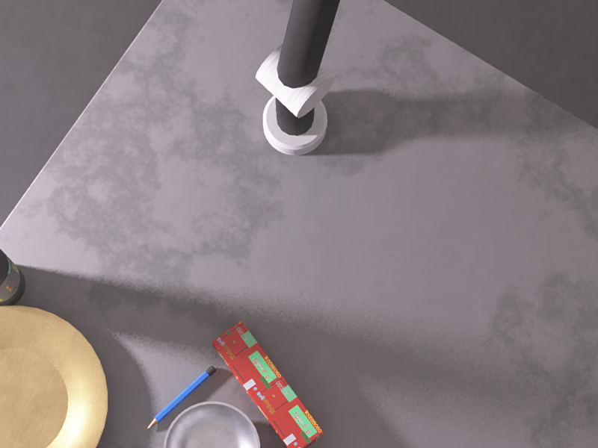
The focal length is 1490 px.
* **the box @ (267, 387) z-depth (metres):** 1.87
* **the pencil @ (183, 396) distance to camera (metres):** 1.90
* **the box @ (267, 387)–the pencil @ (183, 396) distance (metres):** 0.11
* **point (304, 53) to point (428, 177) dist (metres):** 0.36
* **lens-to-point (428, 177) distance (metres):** 1.97
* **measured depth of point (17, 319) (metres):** 1.91
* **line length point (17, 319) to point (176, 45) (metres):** 0.42
